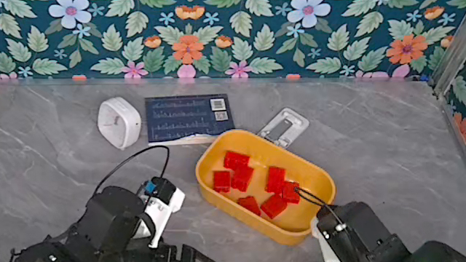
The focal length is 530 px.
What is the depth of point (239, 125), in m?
1.142
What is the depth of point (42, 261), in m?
0.587
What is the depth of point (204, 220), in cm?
99.9
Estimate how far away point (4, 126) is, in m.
1.145
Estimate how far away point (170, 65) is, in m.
1.228
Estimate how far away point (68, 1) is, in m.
1.100
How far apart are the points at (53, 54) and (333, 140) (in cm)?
63.9
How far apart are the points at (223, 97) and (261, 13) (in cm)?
19.7
